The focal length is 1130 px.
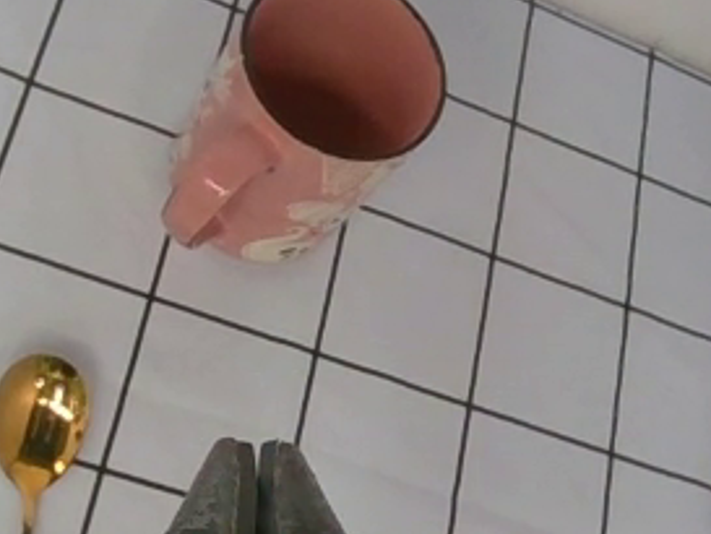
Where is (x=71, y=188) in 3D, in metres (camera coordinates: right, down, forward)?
(-0.130, -0.035, 0.506)

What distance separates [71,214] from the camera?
1.645 feet

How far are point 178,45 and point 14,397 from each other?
204 millimetres

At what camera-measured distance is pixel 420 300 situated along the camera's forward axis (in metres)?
0.560

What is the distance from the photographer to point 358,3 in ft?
1.528

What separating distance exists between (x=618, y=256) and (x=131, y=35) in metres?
0.282

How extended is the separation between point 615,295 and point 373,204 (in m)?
0.144

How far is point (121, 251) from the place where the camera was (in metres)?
0.505

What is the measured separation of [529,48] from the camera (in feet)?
2.128

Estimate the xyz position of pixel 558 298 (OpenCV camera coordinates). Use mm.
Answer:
(104, 17, 594)

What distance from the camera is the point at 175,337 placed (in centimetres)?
50.1

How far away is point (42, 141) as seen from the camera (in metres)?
0.509

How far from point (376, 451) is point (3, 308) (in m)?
0.181

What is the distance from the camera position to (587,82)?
0.657 m

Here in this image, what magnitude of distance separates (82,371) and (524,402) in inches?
8.67

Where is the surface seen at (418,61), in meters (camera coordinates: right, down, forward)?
(0.024, -0.083, 0.467)

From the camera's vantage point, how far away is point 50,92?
1.704 ft

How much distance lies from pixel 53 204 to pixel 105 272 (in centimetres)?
3.9
